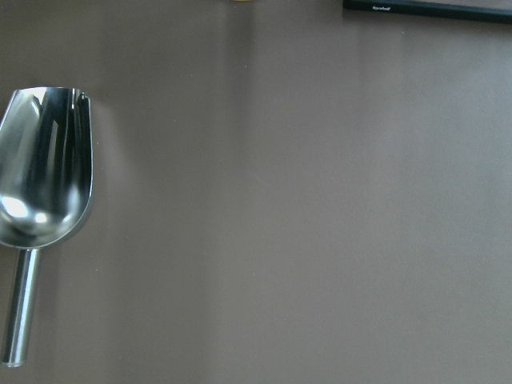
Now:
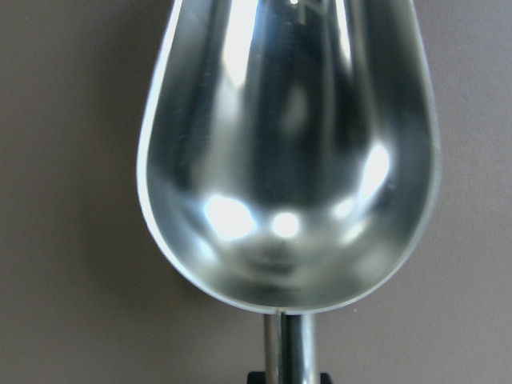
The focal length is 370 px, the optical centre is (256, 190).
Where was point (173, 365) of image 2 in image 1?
[5, 280]
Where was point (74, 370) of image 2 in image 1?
out of view
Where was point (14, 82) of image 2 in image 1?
out of view
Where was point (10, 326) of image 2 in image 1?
out of view
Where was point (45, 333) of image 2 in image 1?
out of view
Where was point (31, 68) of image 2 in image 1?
out of view
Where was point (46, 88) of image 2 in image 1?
out of view
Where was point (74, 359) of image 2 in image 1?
out of view
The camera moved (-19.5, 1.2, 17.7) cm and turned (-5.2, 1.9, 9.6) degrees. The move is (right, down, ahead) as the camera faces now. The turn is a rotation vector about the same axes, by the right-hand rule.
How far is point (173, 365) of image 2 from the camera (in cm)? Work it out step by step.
In image 1: (5, 280)
Lens distortion: small
Corrected for the turn = (5, 280) rotated by (5.2, -1.9, -9.6) degrees = (9, 288)
Disparity in x = 9 - 173 = -164 px
Pixels from centre = 9 - 256 = -247 px
Depth = (focal length × move right - pixels from centre × move ahead) / disparity = (370 × (-19.5) - (-247) × 17.7) / (-164) = (-7215 - (-4371.9)) / (-164) = -2843.1 / (-164) = 17.3 cm
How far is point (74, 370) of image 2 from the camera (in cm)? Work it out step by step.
In image 1: out of view, so can't triangulate
Estimated depth ≈ 17.0 cm
